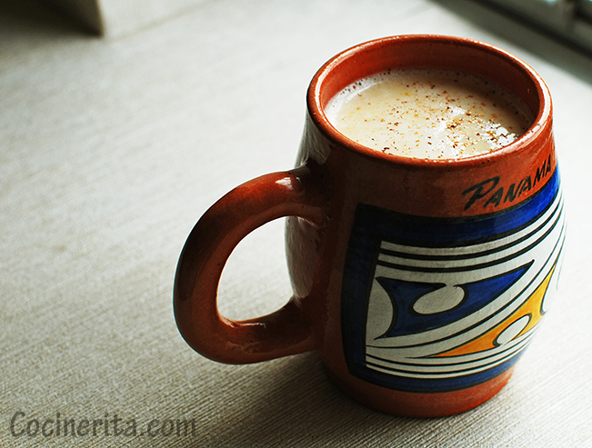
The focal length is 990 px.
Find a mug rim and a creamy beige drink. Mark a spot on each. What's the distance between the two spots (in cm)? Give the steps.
Mug rim: at (426, 162), depth ~ 30.2 cm
Creamy beige drink: at (428, 113), depth ~ 34.6 cm
Offset across the image ~ 2.1 cm
Depth offset = 34.6 - 30.2 = 4.4 cm
Distance = sqrt(offset across the image**2 + depth offset**2) = sqrt(2.1**2 + 4.4**2) = 4.9 cm
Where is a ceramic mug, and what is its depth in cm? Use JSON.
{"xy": [395, 248], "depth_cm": 31.6}
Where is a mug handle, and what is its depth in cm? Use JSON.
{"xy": [215, 258], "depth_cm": 32.2}
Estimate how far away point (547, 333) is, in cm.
40.7
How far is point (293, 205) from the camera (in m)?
0.32
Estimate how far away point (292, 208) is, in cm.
32.2
